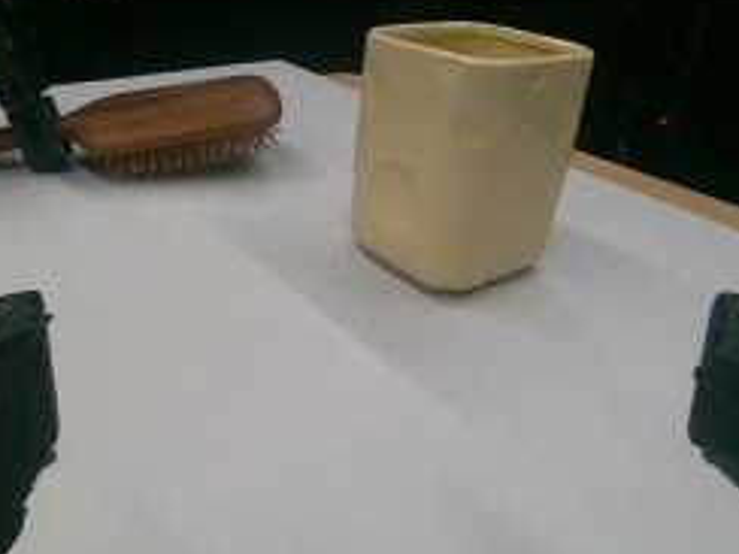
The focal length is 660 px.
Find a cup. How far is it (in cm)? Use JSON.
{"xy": [473, 92], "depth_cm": 25.9}
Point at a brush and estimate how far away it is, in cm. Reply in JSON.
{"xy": [195, 125], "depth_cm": 40.0}
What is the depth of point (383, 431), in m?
0.231
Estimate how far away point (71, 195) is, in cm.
39.3
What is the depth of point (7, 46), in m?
0.360
